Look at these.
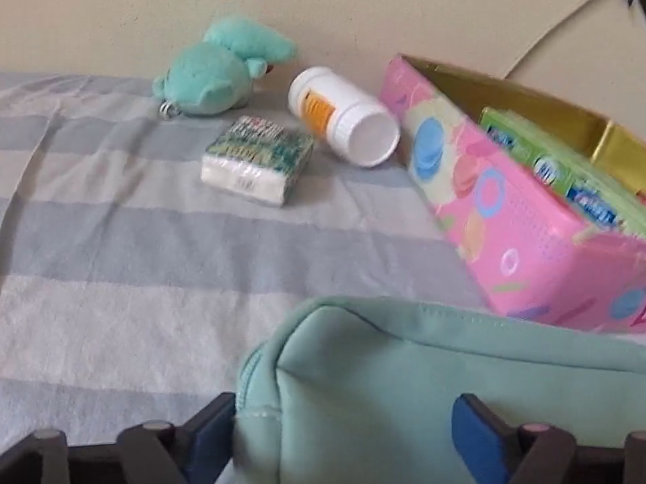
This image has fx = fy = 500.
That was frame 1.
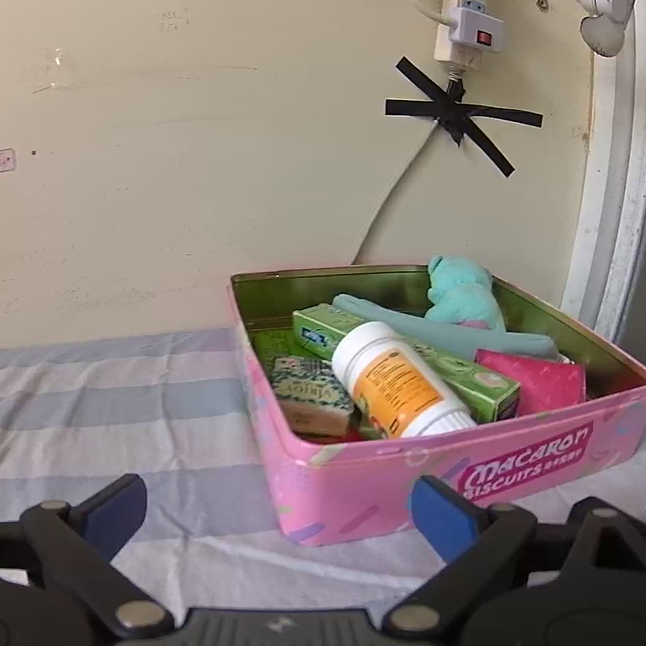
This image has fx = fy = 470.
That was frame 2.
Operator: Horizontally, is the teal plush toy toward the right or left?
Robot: right
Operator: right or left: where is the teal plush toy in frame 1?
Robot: left
